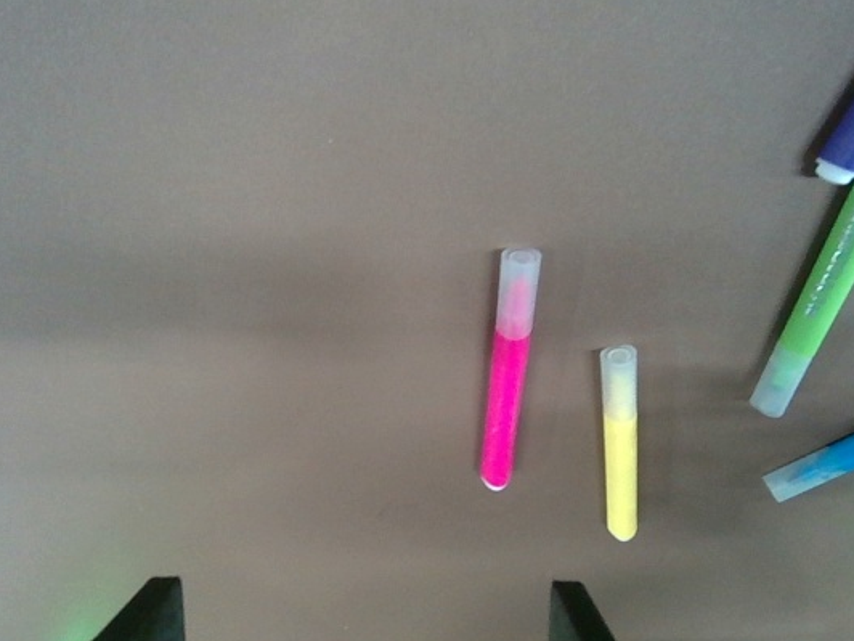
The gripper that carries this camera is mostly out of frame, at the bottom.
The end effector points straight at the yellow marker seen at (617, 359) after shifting 10.5 cm right and 6.3 cm up.
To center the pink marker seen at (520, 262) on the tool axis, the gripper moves 5.5 cm right and 10.2 cm up.
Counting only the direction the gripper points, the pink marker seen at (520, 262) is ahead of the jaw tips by 8.9 cm.
